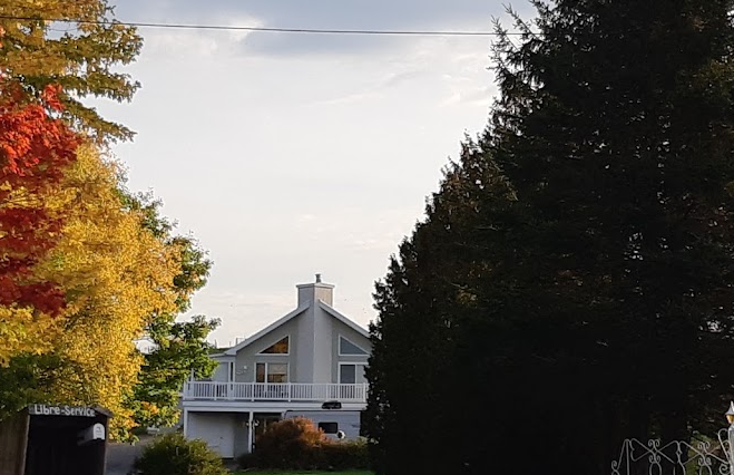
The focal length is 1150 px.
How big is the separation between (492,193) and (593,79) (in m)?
3.97

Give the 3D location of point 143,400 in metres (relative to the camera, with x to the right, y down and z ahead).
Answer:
(-7.63, 5.57, 39.34)

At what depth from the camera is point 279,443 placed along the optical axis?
4353 cm

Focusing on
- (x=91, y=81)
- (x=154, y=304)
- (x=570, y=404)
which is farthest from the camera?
(x=154, y=304)

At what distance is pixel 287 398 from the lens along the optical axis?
53.0m

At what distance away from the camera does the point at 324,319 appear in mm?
55959

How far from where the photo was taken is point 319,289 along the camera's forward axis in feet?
185

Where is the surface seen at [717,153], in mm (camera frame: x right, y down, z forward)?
(5835, -1398, 18953)

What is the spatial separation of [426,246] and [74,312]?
7.99 meters

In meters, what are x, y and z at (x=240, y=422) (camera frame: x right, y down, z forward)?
(-6.12, 8.89, 55.48)

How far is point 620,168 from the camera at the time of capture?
65.0 feet

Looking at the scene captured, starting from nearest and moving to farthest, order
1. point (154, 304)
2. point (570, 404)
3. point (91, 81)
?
point (91, 81) < point (570, 404) < point (154, 304)

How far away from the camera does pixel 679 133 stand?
2015cm

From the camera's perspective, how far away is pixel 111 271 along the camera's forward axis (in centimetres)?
2077

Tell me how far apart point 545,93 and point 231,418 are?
3703 centimetres

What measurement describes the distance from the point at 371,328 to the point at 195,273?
16.5 metres

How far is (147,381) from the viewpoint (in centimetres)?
3962

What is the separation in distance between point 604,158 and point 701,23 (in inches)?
114

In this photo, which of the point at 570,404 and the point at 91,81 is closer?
the point at 91,81

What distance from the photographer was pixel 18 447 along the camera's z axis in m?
17.7

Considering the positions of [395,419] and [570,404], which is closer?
[570,404]

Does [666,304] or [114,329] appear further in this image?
[114,329]

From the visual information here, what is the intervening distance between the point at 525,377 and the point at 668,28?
6.62 m
